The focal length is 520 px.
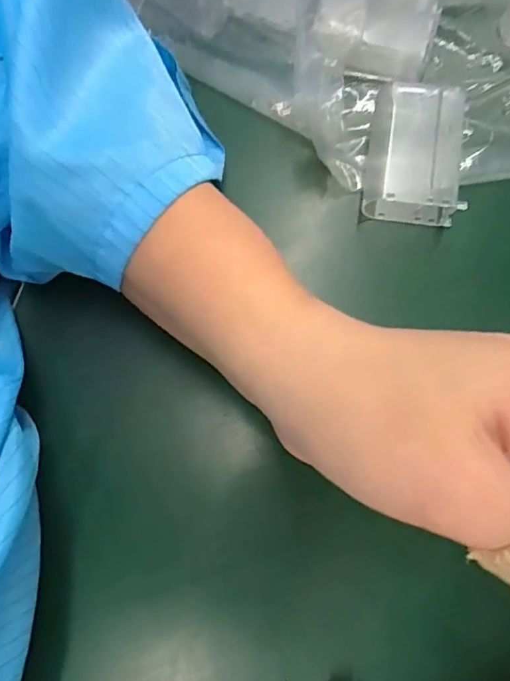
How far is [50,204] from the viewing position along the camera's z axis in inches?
6.72

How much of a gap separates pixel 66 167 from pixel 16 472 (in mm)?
104

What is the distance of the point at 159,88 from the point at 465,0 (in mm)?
174

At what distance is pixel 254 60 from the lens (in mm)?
259

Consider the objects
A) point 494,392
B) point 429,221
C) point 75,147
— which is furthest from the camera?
point 429,221

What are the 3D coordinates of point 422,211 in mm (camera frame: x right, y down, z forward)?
(77, -59, 242)

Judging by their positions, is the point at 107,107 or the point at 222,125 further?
the point at 222,125

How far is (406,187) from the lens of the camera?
223 mm

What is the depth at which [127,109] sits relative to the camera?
0.591 feet

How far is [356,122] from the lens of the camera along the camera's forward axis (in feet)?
0.84

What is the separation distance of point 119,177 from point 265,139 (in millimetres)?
113

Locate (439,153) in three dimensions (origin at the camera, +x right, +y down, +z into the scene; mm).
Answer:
(79, -80, 226)

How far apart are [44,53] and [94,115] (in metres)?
0.03

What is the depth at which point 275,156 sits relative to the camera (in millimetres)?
260

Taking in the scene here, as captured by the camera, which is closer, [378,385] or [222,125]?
[378,385]

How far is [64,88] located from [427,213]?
15.9 centimetres

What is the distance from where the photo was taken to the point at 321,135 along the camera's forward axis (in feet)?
0.77

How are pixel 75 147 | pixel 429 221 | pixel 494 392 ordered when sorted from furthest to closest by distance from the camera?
pixel 429 221 > pixel 75 147 > pixel 494 392

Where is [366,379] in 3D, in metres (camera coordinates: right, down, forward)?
(0.028, 0.010, 0.131)

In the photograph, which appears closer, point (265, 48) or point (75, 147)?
point (75, 147)

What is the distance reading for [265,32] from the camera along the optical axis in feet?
0.85

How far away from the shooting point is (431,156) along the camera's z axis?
226 millimetres
